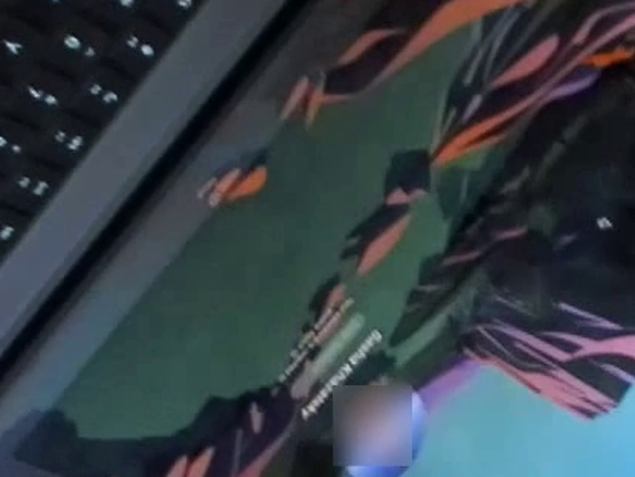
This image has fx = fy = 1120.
Can you estimate how far the laptop located at (x=553, y=153) is from pixel (x=483, y=66)?
Answer: 4.0 cm
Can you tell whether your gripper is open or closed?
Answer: No, I can't see my gripper in this view, so I can't tell.
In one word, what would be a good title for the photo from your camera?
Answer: Laptop
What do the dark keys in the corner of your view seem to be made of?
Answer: Black plastic
